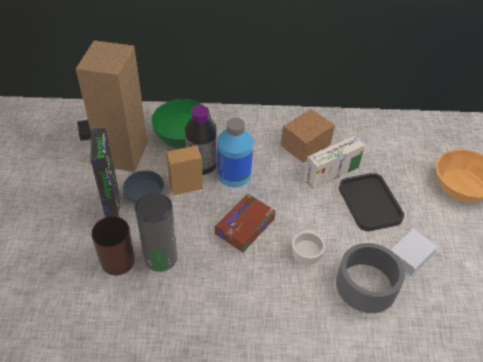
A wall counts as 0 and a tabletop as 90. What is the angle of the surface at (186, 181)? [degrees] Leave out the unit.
0
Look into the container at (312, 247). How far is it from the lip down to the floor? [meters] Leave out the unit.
0.018
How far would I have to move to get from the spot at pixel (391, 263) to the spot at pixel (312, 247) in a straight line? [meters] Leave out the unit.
0.122
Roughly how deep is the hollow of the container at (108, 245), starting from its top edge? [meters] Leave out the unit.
0.075
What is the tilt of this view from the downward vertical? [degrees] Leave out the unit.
41
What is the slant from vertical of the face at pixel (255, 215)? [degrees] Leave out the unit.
90
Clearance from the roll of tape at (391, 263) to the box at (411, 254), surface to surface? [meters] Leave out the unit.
0.019
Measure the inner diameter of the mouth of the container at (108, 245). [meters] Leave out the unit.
0.054
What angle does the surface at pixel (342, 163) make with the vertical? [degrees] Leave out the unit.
1
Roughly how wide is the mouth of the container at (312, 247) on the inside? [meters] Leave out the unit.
0.044
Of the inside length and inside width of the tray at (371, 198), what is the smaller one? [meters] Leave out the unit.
0.070
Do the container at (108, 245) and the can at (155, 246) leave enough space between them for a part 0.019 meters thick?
no
